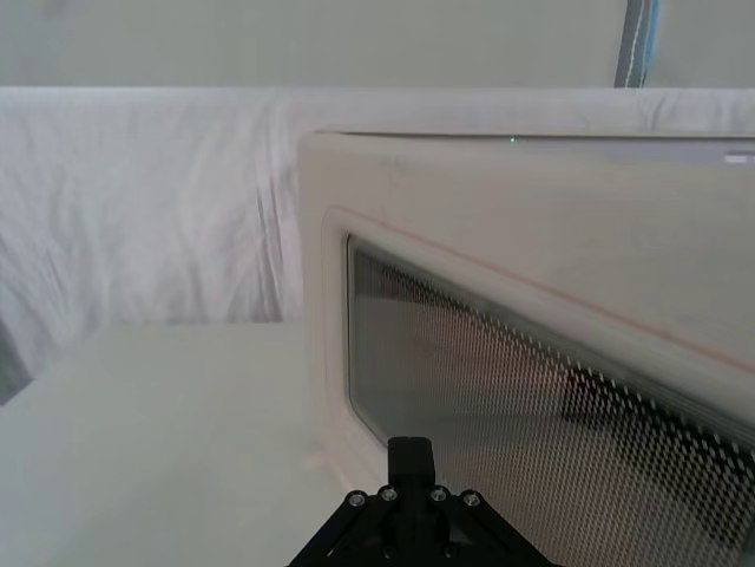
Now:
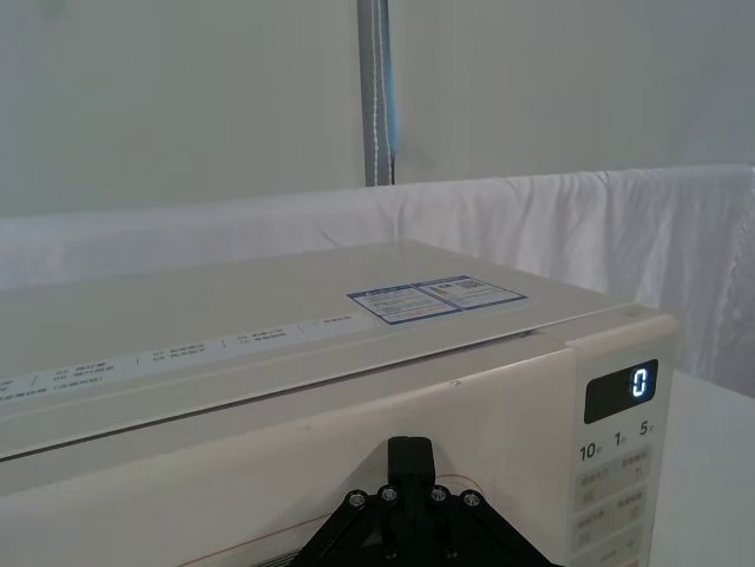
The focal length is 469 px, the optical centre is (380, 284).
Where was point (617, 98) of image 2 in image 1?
out of view
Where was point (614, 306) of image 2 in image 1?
out of view
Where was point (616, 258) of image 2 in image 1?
out of view
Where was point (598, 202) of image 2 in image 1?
out of view
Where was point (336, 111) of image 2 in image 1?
[599, 30]
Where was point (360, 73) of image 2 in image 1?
out of view
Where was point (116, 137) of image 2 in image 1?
[421, 46]
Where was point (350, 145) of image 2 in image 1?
[606, 62]
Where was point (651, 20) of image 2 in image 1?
out of view
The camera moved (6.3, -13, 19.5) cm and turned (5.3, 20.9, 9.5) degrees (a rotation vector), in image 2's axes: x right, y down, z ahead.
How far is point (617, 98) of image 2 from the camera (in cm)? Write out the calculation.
Match in image 1: out of view, so can't triangulate
Estimated depth ~ 100.3 cm
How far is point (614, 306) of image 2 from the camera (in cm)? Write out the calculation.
Match in image 1: out of view, so can't triangulate
Estimated depth ~ 25.6 cm
